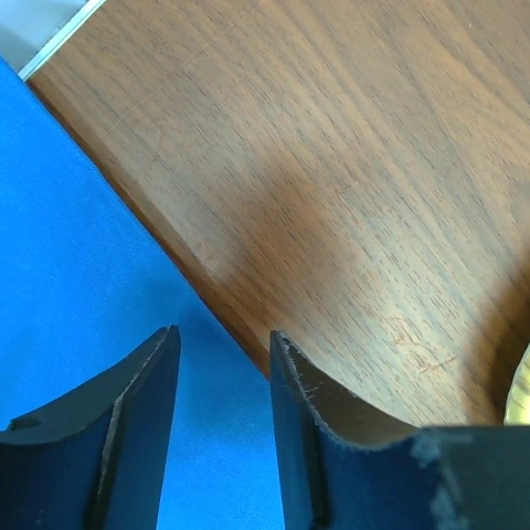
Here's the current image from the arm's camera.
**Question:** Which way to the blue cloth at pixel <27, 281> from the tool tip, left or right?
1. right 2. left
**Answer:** 2. left

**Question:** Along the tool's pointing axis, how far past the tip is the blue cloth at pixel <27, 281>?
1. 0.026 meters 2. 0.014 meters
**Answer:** 1. 0.026 meters

